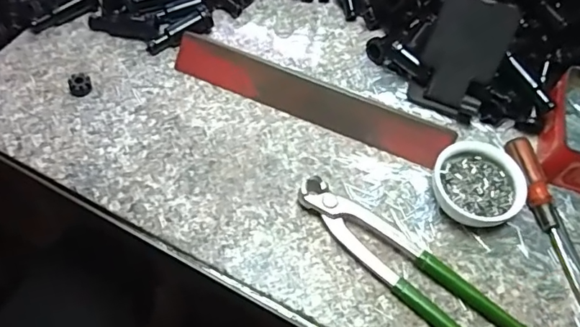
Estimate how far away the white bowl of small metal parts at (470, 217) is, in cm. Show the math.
Opposite edges: (431, 184), (527, 185)
True size: about 7.8 cm
Apparent size = sqrt((527 - 431)^2 + (185 - 184)^2) = 96 px
Focal length: about 500 px
Distance = focal length * true size / apparent size = 500 * 7.8 / 96 = 40.6 cm
